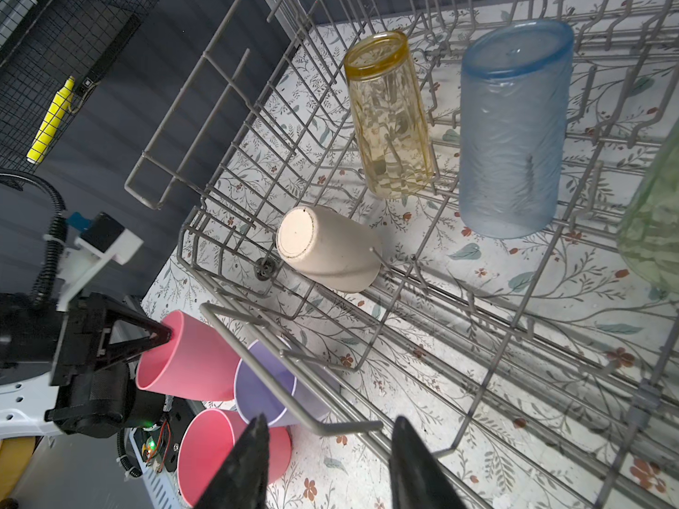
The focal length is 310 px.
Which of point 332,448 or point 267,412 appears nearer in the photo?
point 267,412

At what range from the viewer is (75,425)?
0.378m

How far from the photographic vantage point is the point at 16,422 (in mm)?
349

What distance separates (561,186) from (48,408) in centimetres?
62.7

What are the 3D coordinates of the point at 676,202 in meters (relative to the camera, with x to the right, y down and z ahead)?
(0.187, -0.027, 0.179)

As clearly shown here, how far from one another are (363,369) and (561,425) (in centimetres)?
18.5

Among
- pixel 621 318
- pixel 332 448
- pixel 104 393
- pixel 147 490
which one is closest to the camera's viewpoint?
pixel 621 318

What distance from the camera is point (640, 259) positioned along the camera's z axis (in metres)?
0.225

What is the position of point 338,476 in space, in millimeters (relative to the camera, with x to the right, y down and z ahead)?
(-2, 219, 330)

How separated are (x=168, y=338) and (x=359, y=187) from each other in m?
0.313

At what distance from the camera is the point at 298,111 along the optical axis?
63.4cm

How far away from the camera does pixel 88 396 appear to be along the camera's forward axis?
0.383 m

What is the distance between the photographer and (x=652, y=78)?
327 mm

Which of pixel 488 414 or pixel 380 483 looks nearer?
pixel 488 414

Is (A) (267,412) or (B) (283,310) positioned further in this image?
(B) (283,310)

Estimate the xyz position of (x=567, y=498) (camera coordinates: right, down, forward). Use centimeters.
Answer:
(17.3, 17.4, 24.2)

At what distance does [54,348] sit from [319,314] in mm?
272

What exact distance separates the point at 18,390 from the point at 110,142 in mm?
424

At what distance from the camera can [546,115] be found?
20.7 cm

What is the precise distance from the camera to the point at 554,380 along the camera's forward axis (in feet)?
0.897

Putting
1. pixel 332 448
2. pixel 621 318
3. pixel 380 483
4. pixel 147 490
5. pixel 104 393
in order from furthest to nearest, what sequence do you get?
pixel 147 490 > pixel 104 393 > pixel 332 448 > pixel 380 483 > pixel 621 318

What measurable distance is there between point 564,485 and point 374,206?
32.7cm

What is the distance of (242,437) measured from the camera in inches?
3.26
